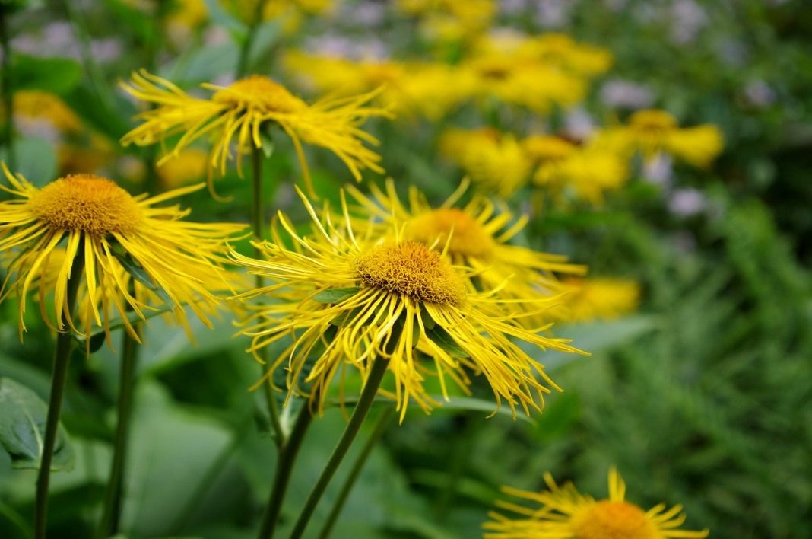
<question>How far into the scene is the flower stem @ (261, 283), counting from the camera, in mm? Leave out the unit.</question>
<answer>358</answer>
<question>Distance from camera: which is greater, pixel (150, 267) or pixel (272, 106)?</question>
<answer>pixel (272, 106)</answer>
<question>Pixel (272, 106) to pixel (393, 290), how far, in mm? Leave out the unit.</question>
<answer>90</answer>
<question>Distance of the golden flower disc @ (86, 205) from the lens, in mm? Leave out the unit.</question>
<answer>322</answer>
